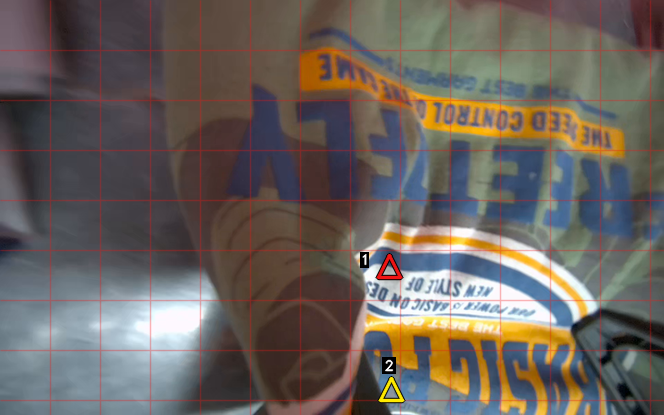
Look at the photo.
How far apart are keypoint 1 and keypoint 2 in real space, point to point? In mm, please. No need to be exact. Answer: 69 mm
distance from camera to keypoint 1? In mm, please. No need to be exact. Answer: 115 mm
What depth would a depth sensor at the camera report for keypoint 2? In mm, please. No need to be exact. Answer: 129 mm
